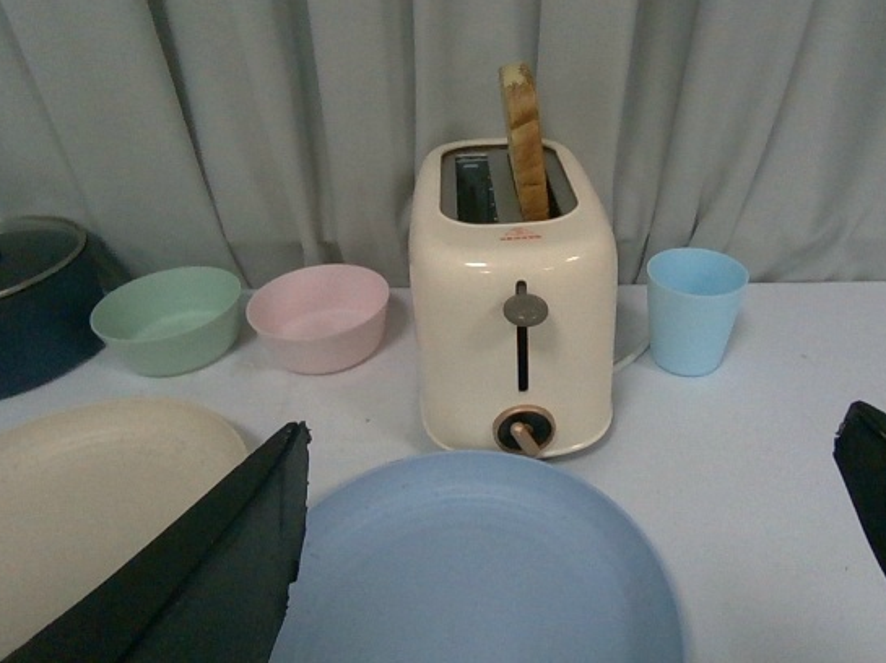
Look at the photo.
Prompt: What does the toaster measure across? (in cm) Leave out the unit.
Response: 12

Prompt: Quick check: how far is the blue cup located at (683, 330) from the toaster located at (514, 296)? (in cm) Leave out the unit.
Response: 19

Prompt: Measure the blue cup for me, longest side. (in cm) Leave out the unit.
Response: 10

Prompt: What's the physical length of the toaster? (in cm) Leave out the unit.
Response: 18

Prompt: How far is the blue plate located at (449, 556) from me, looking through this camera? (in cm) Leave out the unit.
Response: 37

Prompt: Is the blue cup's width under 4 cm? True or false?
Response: false

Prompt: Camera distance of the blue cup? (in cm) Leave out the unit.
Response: 49

